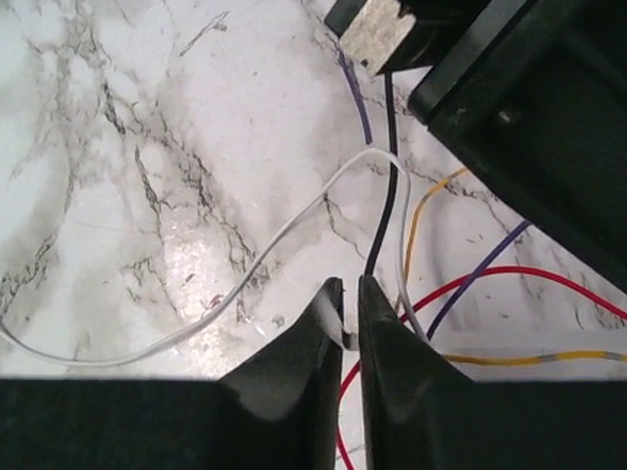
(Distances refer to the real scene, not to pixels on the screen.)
Prompt: how far away is the spot at pixel (67, 102) from the spot at pixel (376, 42)
Response: around 0.231 meters

Prompt: For the log: distance between the spot at pixel (71, 250) and the spot at pixel (385, 177)?
Response: around 0.132 meters

Prompt: I'm trying to tell which is farther from the camera, the spot at pixel (254, 10) or the spot at pixel (539, 325).
Response: the spot at pixel (254, 10)

Prompt: distance from camera to the spot at pixel (376, 42)?
Response: around 0.070 meters

Prompt: What depth does the camera see the spot at pixel (47, 13) at?
Response: around 0.286 meters

Prompt: Checking: how far is the spot at pixel (71, 250) from my camera right now?
Response: around 0.241 meters

Prompt: Tell me the distance from the viewpoint to the spot at pixel (67, 102).
Response: around 0.266 meters

Prompt: quick q: the spot at pixel (385, 177) under 0.5 meters from the cam? True or false?
Response: true

